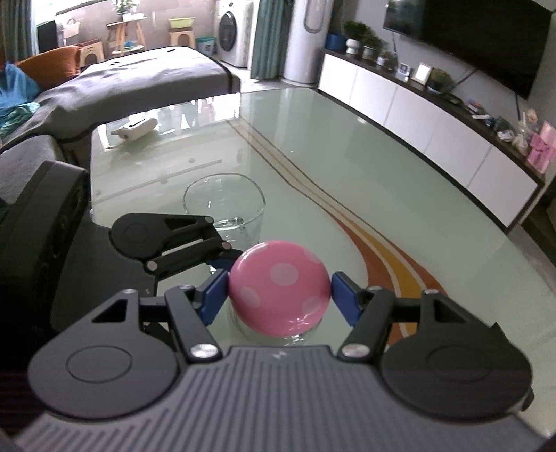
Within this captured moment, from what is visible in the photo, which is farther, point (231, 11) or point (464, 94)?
point (231, 11)

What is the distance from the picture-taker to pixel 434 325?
6.2 cm

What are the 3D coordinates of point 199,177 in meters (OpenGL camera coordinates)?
(-0.140, 0.077, -0.436)

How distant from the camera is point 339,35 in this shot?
2.362 metres

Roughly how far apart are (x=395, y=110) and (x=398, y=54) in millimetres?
816

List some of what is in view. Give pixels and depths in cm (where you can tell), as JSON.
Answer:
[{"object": "empty glass bowl", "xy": [224, 200]}, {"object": "glossy bench", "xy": [347, 166], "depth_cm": 52.0}, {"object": "pink cap", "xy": [279, 287], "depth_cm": 13.0}]

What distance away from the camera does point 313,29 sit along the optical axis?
89.60 inches

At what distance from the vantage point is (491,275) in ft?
1.182

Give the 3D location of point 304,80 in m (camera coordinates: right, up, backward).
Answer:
(0.298, 1.666, -2.722)

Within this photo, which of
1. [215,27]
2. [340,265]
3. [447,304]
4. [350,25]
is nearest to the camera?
[447,304]

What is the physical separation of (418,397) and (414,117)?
2.199 metres

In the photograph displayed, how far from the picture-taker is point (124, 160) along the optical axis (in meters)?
0.450

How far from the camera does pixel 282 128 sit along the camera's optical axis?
0.600 meters

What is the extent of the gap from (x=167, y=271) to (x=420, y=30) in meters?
2.689

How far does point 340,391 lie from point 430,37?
2661 mm

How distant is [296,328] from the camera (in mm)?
127

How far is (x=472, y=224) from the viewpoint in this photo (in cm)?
45.8

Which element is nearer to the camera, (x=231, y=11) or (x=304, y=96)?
(x=304, y=96)
